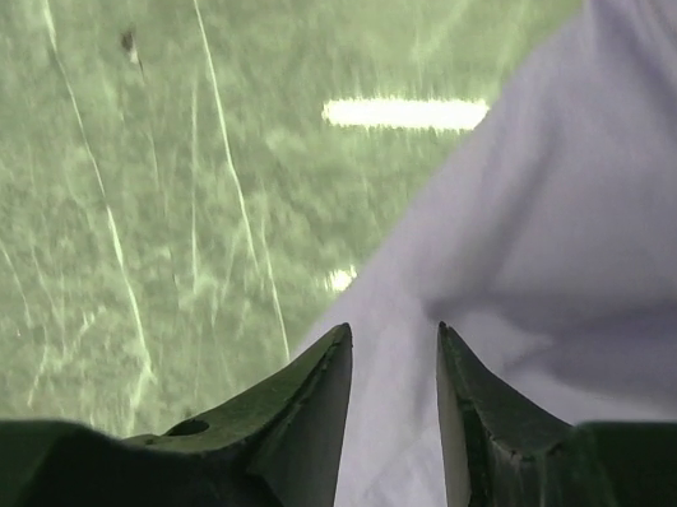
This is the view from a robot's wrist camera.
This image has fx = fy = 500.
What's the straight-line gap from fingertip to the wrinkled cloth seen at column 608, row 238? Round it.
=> Approximately 3 inches
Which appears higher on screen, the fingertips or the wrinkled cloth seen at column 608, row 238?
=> The wrinkled cloth seen at column 608, row 238
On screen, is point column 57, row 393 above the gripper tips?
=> No
